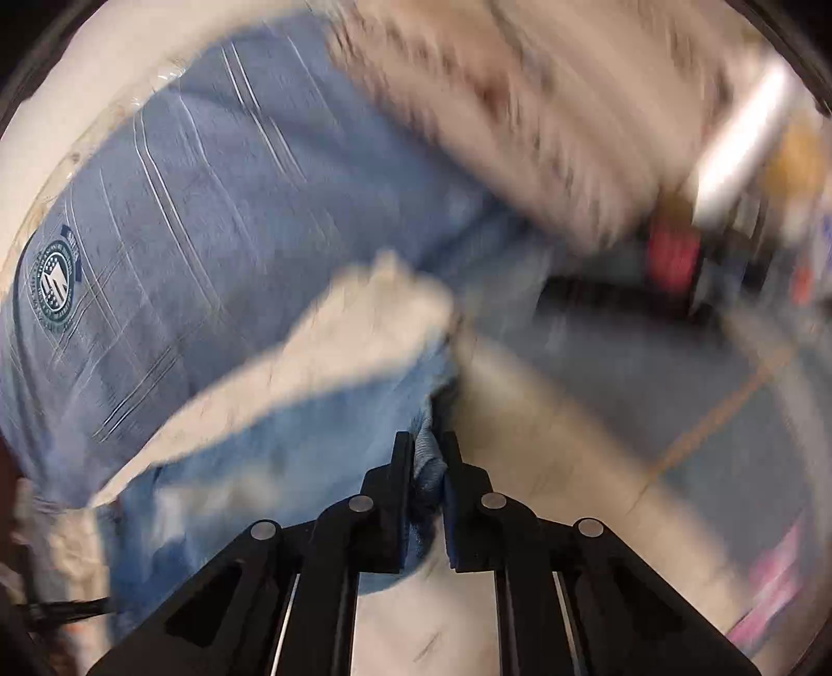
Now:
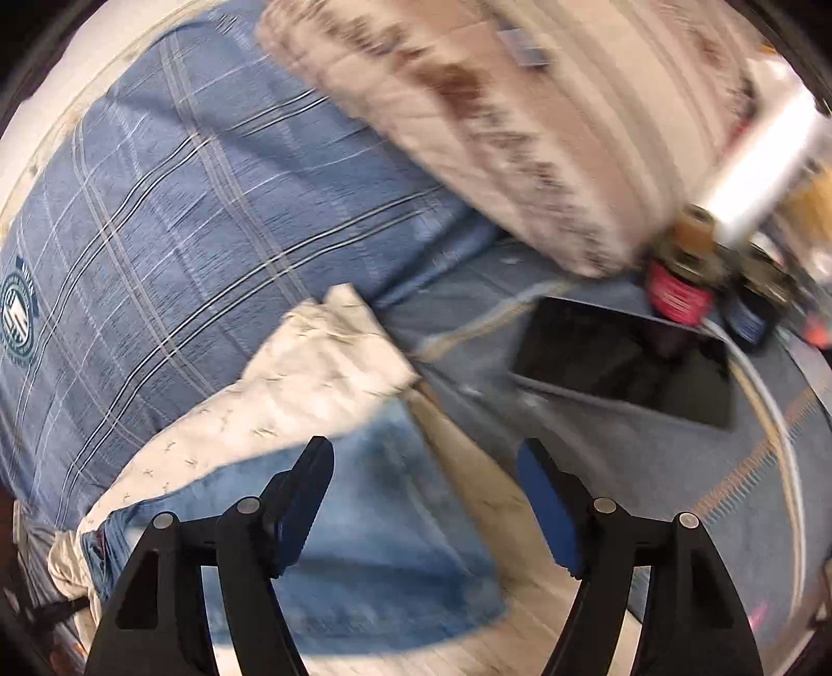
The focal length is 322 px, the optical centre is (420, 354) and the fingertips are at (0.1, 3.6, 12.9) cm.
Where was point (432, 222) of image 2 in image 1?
[463, 211]
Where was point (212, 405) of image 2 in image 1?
[257, 362]
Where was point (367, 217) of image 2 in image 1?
[409, 207]
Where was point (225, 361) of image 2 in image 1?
[271, 324]
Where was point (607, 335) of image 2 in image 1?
[614, 298]
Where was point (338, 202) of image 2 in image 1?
[384, 192]
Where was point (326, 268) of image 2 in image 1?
[372, 246]
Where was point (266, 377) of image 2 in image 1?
[315, 334]
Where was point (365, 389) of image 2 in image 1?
[413, 335]
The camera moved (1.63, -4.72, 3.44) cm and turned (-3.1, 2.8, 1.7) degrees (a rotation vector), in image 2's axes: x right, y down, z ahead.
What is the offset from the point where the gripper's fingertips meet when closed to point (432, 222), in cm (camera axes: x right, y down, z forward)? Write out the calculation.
Match in image 1: (463, 211)
Lens distortion: too large to triangulate
Depth ≈ 28.1 cm
Right of the camera ≈ 1.1 cm
Down from the camera ≈ -12.3 cm
Offset = (right, down, depth) - fingertips = (1.1, -12.3, 28.1) - (0.1, 3.6, 12.9) = (1.0, -15.9, 15.2) cm
Between the fingers? no
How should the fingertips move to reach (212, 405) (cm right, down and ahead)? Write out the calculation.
Match in image 1: (257, 362)
Lens distortion: too large to triangulate
Depth ≈ 23.7 cm
Right of the camera ≈ -18.3 cm
Down from the camera ≈ 4.4 cm
Offset = (right, down, depth) - fingertips = (-18.3, 4.4, 23.7) - (0.1, 3.6, 12.9) = (-18.4, 0.8, 10.8) cm
Between the fingers? no
